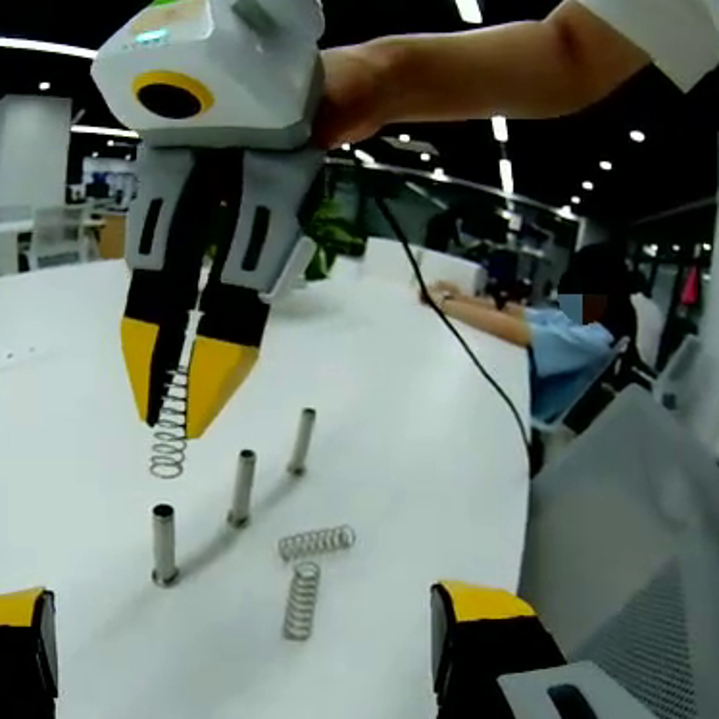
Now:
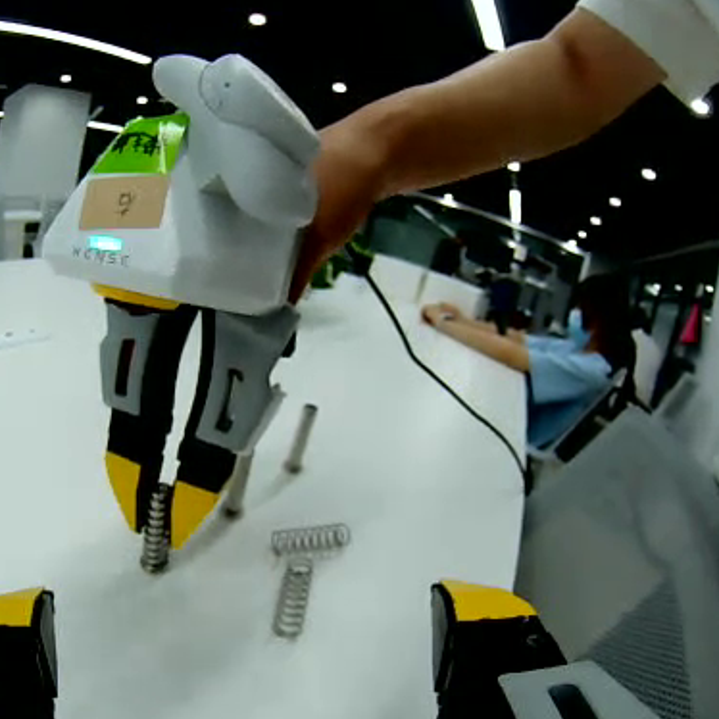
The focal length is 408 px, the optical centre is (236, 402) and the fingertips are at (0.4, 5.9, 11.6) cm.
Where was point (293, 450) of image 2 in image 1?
[295, 453]
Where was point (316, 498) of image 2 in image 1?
[320, 501]
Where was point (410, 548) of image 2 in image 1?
[417, 546]
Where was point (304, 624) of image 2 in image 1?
[313, 627]
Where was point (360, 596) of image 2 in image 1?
[367, 597]
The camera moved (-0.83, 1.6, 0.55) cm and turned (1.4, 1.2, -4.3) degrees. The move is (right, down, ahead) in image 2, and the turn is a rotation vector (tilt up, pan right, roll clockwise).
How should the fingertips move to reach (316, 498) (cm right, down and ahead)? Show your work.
Match in image 1: (320, 501)
Lens distortion: small
Without the rotation = (320, 501) rotated by (-1.4, -1.2, 4.3) degrees = (304, 517)
Parallax in y = 517 − 498 = 19 px
Pixels from centre = 517 − 402 = 115 px
Depth = (focal length × move down − pixels from centre × move ahead) ÷ parallax = (408 × 1.6 − 115 × 0.55) ÷ 19 = (652.8 − 63.25) ÷ 19 = 589.55 ÷ 19 = 31.0 cm
Right of the camera ≈ 6.3 cm
Down from the camera ≈ 7.6 cm
From the fingertips = (right, down, depth) − fingertips = (6.3, 7.6, 31.0) − (0.4, 5.9, 11.6) = (5.9, 1.7, 19.4) cm
Between the fingers? no
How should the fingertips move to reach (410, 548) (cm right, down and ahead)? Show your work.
Match in image 1: (417, 546)
Lens distortion: too large to triangulate
Depth by eye ≈ 27.2 cm
Right of the camera ≈ 13.0 cm
Down from the camera ≈ 11.0 cm
From the fingertips = (right, down, depth) − fingertips = (13.0, 11.0, 27.2) − (0.4, 5.9, 11.6) = (12.6, 5.1, 15.6) cm
Between the fingers? no
